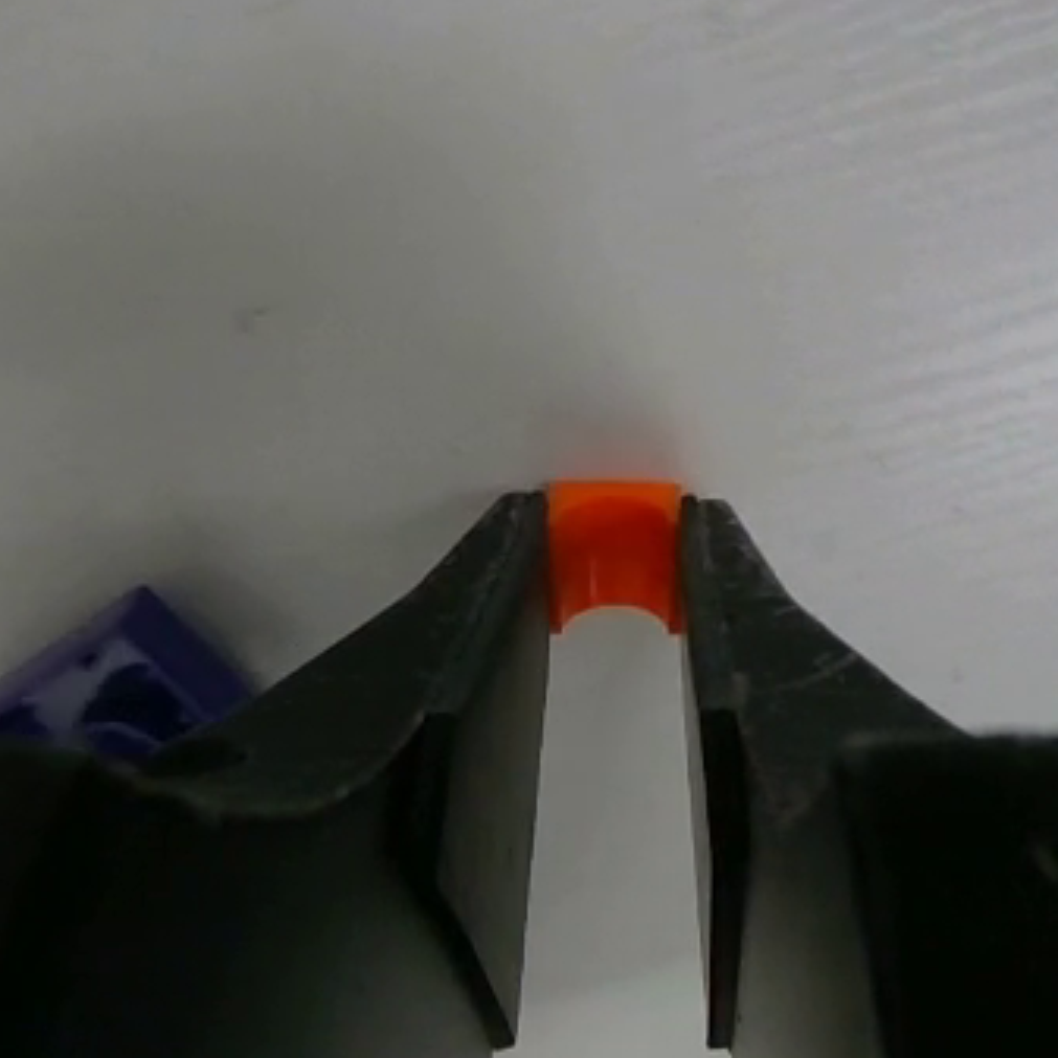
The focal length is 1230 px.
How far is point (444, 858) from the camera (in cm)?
8.9
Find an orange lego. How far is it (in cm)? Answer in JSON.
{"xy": [613, 560], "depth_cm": 14.4}
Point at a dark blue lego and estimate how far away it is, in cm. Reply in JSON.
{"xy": [114, 673], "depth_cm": 14.2}
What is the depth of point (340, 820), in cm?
6.4
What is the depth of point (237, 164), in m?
0.135
